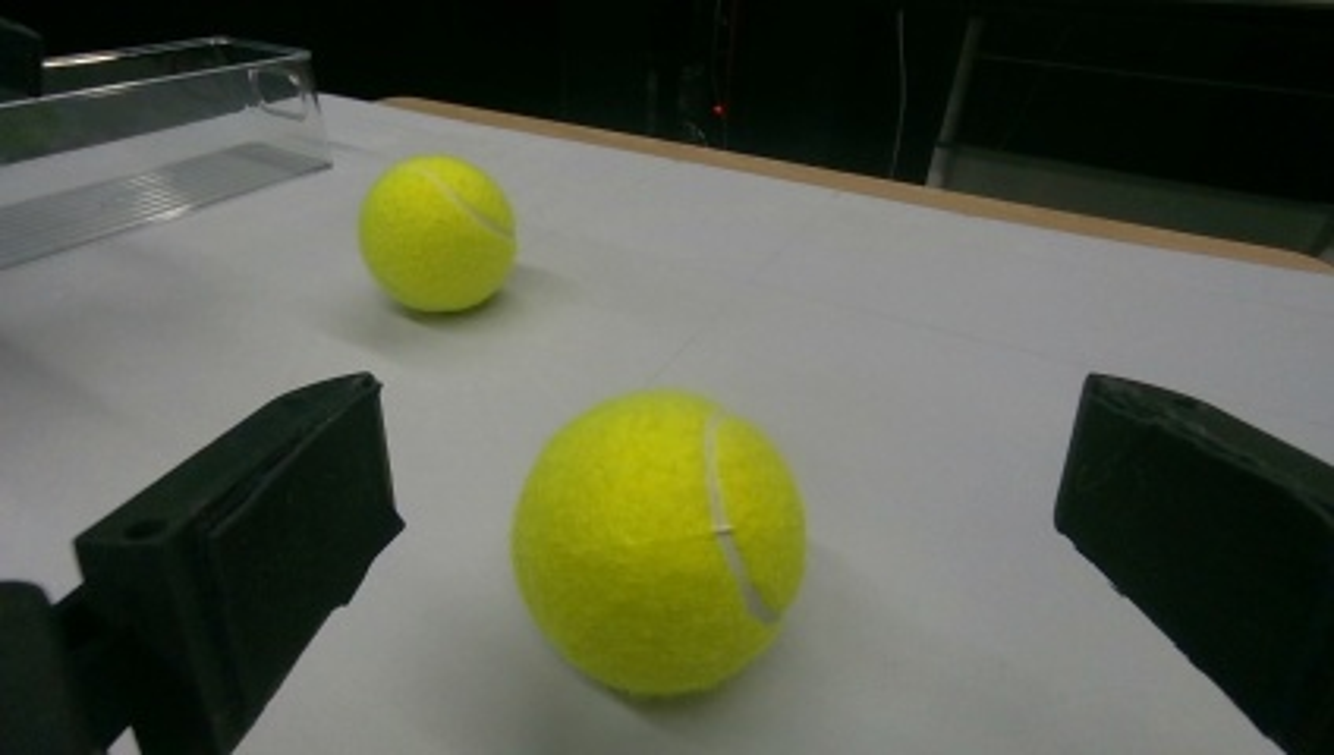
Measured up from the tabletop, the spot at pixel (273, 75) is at 0.06 m.
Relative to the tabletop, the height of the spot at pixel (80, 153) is 0.05 m.
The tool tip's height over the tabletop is 0.08 m.
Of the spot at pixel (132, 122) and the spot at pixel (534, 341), the spot at pixel (132, 122) is higher.
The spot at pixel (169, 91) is 0.07 m above the tabletop.
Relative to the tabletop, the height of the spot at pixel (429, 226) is 0.05 m.
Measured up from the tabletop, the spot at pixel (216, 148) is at 0.03 m.
